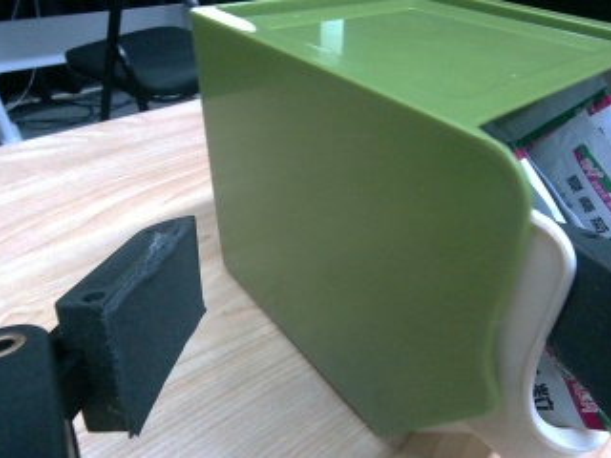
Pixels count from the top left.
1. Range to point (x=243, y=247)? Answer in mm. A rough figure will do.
192
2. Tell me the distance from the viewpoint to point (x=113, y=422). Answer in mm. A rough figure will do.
73
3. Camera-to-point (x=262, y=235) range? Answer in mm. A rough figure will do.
171
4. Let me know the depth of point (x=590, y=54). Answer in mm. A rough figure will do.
126
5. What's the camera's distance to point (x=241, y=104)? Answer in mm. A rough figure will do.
146
